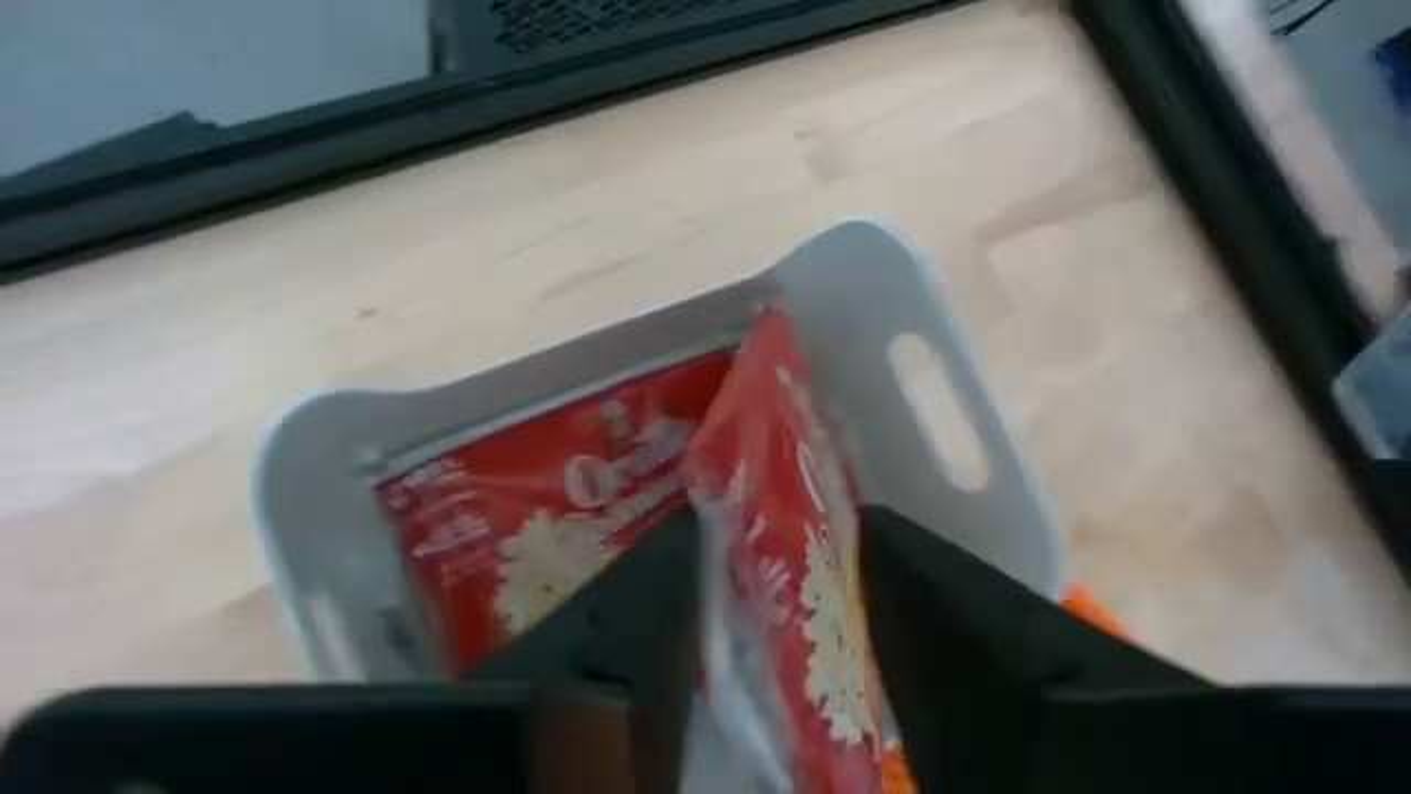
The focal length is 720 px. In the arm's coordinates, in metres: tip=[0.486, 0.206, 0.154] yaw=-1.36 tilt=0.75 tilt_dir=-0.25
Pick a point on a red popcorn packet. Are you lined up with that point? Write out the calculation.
Red popcorn packet: pixel (521, 508)
Going straight down, the gripper lands at: (572, 584)
Offset right in the picture ≈ -0.022 m
Offset up in the picture ≈ 0.021 m
Picture right, in the arm's axes = (cos(yaw), sin(yaw)) = (cos(-1.36), sin(-1.36)) = (0.209, -0.978)
Picture up, in the arm's axes = (-sin(yaw), cos(yaw)) = (0.978, 0.209)
Move = offset right * picture right + offset up * picture up = -0.022 * (0.209, -0.978) + 0.021 * (0.978, 0.209) = (0.016, 0.026) m
Goal = tip + move = (0.486, 0.206) + (0.016, 0.026) = (0.502, 0.232) m
Distance to move = sqrt(0.016^2 + 0.026^2) = 0.031 m
Lined up (within 0.02 m)? 0.031 >= 0.02, so no
